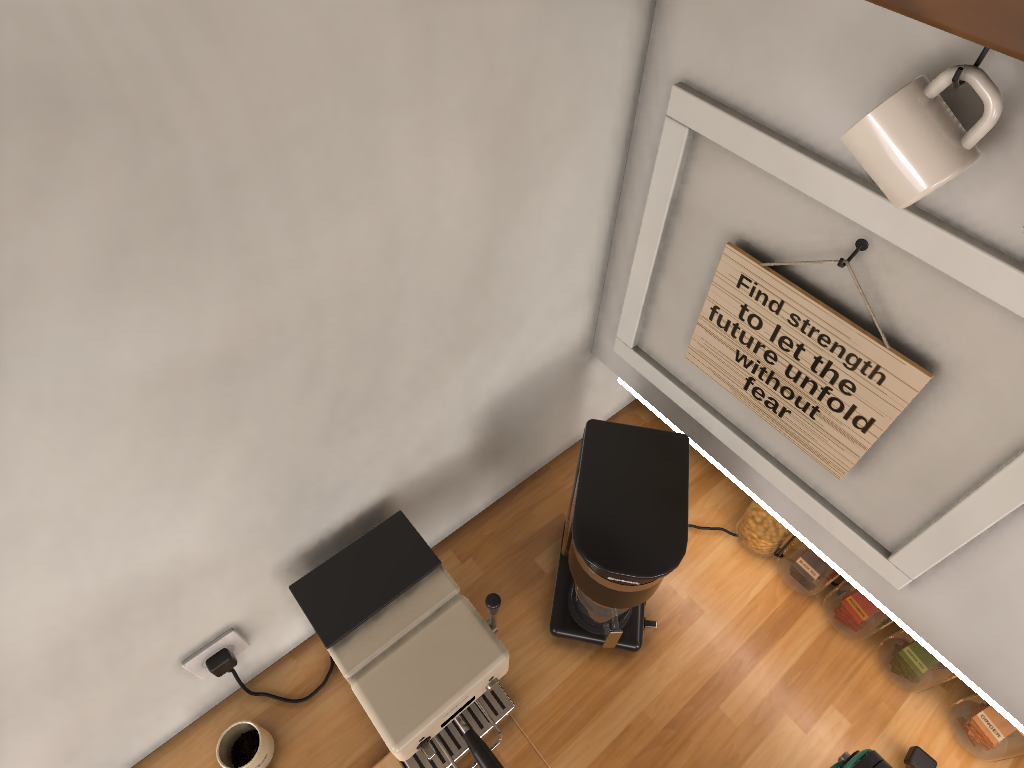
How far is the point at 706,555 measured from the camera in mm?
1317

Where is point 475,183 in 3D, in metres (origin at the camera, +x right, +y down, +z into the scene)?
(-0.041, -0.228, 0.723)

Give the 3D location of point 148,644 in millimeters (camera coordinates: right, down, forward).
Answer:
(-502, 360, 878)

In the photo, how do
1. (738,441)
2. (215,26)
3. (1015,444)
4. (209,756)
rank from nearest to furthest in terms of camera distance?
(215,26) → (1015,444) → (738,441) → (209,756)

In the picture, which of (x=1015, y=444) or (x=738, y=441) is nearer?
(x=1015, y=444)

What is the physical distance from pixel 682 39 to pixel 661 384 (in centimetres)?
52.1

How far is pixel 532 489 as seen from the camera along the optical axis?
1401 mm

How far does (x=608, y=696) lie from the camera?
115.1 cm

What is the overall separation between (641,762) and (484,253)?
0.898 meters

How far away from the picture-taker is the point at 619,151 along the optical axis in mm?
864

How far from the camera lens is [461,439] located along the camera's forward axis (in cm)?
109.8

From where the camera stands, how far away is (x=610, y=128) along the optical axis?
82.0 centimetres

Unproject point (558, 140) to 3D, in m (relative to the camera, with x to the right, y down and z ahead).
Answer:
(0.056, -0.294, 0.768)

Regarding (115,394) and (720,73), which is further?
(720,73)

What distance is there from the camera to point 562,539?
129.8 cm

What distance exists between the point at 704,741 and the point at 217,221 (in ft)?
3.665

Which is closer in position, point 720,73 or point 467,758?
point 720,73

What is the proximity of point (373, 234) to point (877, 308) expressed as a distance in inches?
21.76

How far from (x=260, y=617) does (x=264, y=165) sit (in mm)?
776

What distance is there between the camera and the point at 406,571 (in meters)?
0.962

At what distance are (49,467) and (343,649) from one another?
18.49 inches

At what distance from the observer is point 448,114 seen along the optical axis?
0.636 m

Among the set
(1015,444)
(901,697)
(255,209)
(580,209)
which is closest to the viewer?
(255,209)
